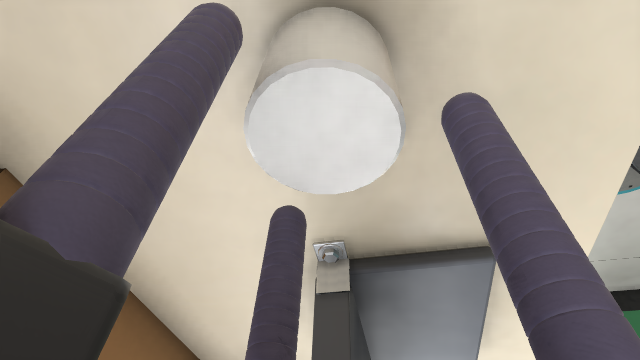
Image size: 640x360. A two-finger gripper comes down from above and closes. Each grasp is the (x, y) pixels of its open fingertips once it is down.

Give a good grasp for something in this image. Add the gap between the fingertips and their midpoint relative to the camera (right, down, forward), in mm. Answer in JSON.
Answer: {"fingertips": [[231, 92], [422, 100]], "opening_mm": 82, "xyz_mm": [3, -36, 154]}

